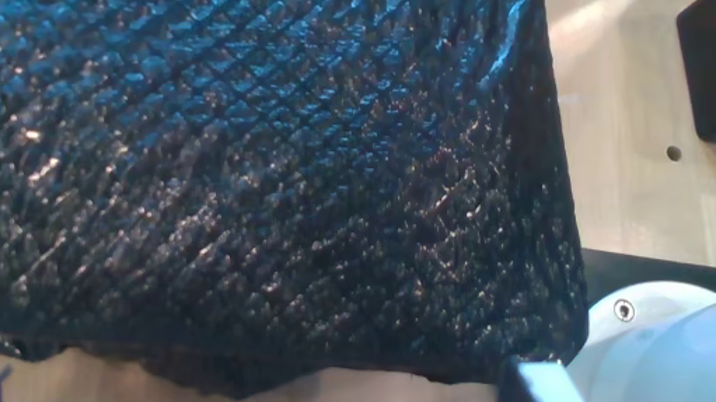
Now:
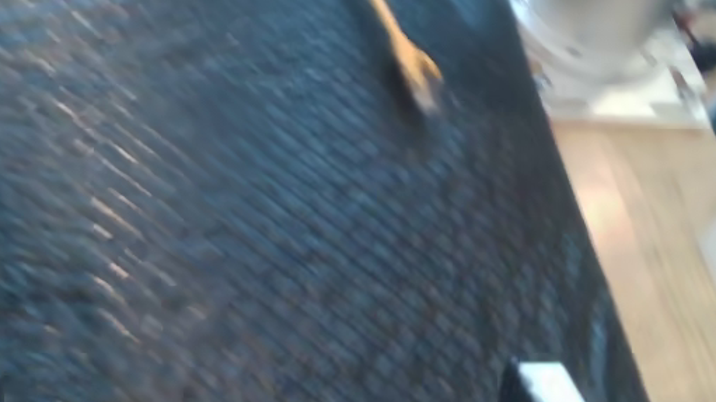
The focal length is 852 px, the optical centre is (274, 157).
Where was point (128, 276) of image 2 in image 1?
out of view
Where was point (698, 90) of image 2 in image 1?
out of view
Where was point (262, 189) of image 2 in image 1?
out of view
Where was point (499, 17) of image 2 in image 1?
out of view
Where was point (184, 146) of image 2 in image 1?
out of view
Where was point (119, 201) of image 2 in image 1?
out of view
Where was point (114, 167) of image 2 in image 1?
out of view
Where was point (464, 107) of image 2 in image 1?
out of view
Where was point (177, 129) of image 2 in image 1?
out of view
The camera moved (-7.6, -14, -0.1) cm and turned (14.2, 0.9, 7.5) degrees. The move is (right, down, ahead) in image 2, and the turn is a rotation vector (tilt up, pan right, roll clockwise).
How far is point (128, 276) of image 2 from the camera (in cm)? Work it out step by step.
Match in image 1: out of view, so can't triangulate
Depth by eye ~ 33.3 cm
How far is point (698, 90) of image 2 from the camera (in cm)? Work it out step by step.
Match in image 1: out of view, so can't triangulate
Depth by eye ~ 56.7 cm
